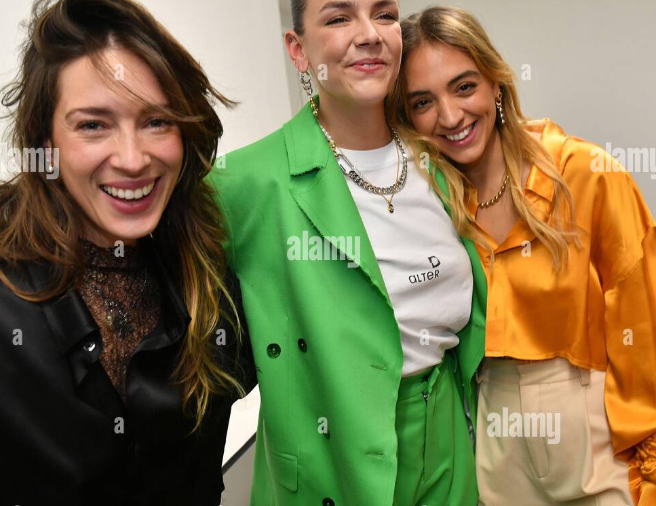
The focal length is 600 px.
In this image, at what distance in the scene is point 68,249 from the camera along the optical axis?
92cm

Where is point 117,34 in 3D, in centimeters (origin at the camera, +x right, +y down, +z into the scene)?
(-32, -33, 92)

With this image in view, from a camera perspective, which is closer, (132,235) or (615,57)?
(132,235)

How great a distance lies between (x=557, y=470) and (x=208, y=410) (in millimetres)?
763

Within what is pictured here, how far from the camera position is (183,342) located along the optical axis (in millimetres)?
1040

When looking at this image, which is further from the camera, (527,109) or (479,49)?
(527,109)

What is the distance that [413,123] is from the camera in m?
1.40

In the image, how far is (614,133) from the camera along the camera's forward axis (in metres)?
4.12

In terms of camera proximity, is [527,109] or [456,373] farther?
[527,109]

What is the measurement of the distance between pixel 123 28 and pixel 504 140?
85 centimetres

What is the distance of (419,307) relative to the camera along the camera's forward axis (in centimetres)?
124

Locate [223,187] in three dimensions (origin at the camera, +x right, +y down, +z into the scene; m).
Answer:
(-0.23, -0.14, 1.29)

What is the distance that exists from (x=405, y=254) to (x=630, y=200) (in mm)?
480

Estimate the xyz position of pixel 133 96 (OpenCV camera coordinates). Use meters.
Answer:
(-0.29, -0.23, 0.90)

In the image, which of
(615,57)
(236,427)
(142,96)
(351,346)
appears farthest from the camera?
(615,57)

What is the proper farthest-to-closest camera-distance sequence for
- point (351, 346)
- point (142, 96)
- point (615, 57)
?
point (615, 57), point (351, 346), point (142, 96)

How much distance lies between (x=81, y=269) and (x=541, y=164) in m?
0.94

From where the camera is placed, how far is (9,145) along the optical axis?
98 cm

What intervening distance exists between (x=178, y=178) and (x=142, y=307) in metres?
0.24

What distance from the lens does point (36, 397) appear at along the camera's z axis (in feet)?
2.89

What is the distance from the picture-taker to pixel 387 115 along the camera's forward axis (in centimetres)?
142

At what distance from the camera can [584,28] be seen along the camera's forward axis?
4.07 meters

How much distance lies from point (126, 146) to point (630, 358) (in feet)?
3.56
